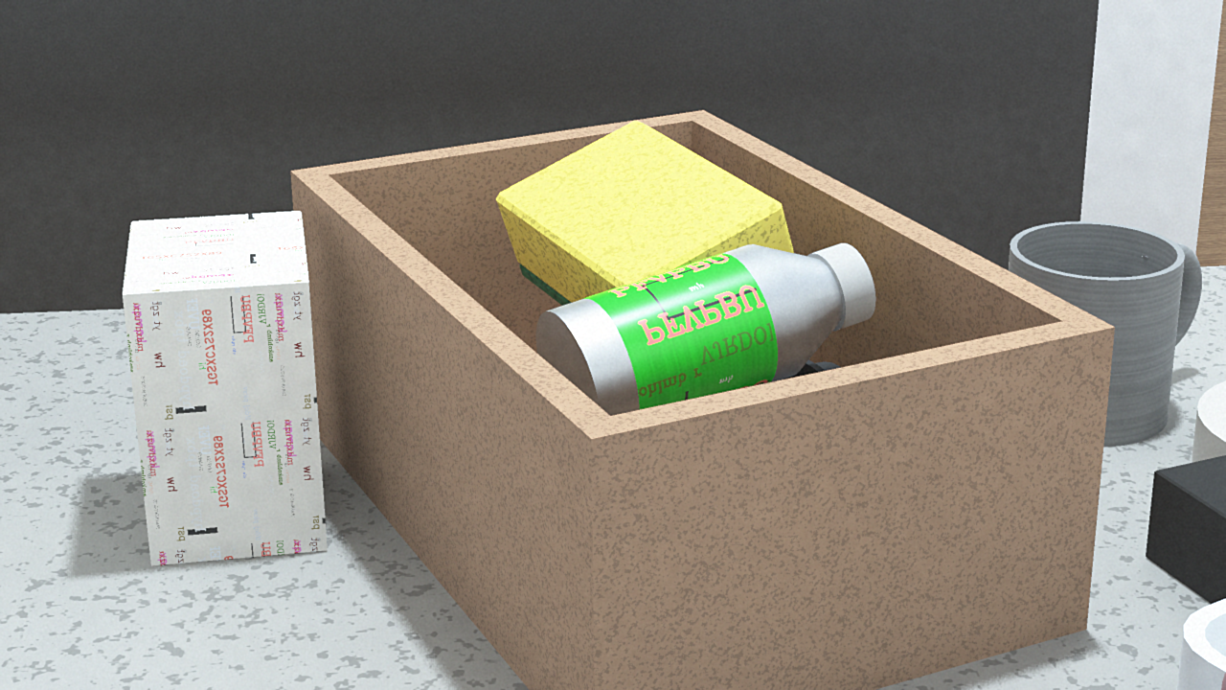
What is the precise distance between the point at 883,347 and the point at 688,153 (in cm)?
11.1

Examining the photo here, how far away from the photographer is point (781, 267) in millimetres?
736

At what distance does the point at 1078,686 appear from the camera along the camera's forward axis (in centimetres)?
72.4

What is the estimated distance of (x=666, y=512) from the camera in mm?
656

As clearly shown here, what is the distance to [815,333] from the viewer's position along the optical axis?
2.431ft

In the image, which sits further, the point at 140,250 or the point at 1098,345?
the point at 140,250

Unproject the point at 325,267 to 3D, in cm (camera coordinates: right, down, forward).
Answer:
(-12.0, -3.2, 86.2)

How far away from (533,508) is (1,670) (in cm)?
20.8

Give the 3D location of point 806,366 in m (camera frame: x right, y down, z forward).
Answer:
(0.074, 0.008, 0.791)

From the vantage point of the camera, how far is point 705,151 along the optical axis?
0.942 meters

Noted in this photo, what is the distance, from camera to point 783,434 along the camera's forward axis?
26.23 inches

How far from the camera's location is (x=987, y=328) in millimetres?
762

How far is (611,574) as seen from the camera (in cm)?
65.5

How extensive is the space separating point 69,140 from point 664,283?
0.753 m

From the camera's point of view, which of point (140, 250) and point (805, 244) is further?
point (805, 244)

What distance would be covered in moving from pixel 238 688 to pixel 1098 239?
0.445 meters

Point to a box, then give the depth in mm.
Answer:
(224, 387), 786 mm

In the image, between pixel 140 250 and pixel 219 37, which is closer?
pixel 140 250
